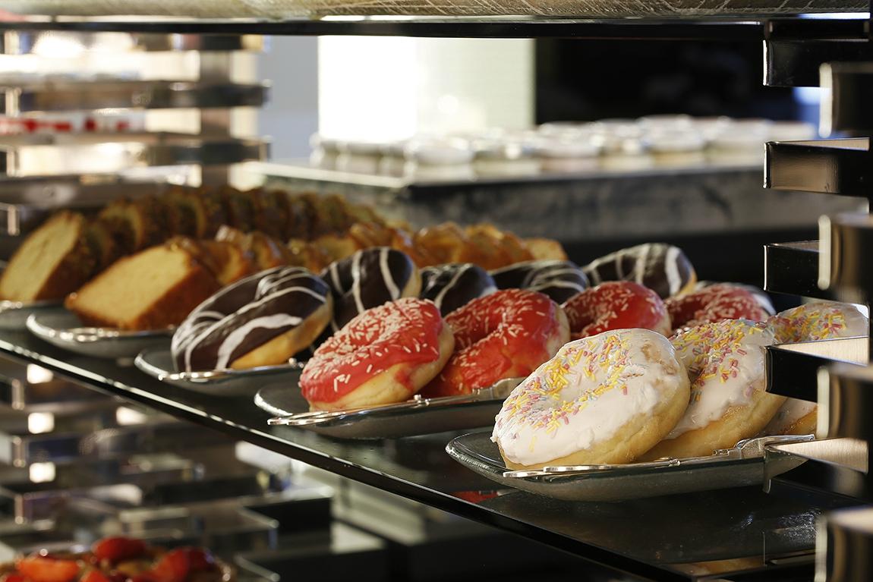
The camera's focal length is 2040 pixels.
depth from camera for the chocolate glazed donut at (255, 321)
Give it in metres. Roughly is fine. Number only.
1.17
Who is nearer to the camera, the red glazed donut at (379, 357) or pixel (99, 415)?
red glazed donut at (379, 357)
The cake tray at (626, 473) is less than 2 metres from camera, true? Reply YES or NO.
YES
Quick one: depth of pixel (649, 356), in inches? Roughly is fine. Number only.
37
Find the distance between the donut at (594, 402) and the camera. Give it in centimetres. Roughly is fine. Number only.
92
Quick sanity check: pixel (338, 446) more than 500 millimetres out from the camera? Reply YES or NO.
YES
